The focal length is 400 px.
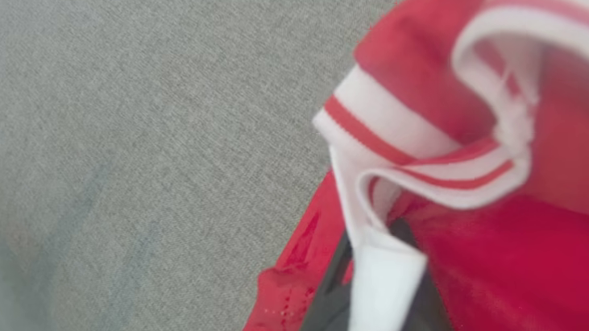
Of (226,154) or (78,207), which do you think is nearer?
(226,154)

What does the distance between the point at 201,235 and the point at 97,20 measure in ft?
0.53

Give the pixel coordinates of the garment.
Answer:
[581, 295]

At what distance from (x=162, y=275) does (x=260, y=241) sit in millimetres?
53

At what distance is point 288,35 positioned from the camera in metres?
0.18

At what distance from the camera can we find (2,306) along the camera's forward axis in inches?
9.40

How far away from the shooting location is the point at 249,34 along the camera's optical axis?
19.0 centimetres

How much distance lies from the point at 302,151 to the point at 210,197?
46mm

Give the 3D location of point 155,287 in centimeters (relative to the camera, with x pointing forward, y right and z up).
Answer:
(18.1, -6.0, -5.3)

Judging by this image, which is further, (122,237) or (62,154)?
(62,154)

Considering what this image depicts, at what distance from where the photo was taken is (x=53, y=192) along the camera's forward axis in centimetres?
23.9

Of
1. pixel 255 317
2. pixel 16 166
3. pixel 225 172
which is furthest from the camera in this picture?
pixel 16 166

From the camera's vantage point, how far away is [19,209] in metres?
0.25

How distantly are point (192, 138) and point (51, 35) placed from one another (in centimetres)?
15.5

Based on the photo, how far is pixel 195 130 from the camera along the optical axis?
0.622 feet

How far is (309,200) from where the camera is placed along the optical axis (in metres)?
0.15

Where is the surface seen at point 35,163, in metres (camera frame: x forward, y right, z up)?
(0.255, -0.146, 0.000)

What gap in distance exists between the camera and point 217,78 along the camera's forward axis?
0.629ft
